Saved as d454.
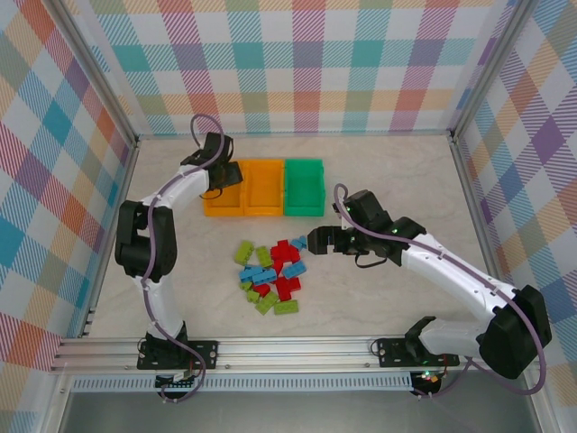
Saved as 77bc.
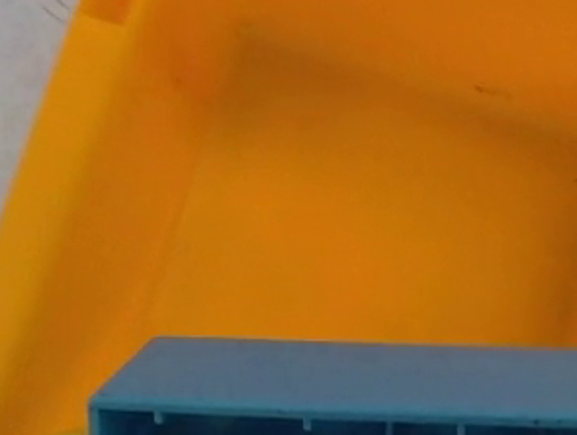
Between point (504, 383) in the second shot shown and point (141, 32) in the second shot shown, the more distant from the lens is point (141, 32) in the second shot shown.
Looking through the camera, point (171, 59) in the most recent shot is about 133 mm away.
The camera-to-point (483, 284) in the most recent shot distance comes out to 183 mm.
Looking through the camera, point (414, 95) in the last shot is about 183 mm away.
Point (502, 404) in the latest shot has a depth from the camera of 76 mm.
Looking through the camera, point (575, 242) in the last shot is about 183 mm away.
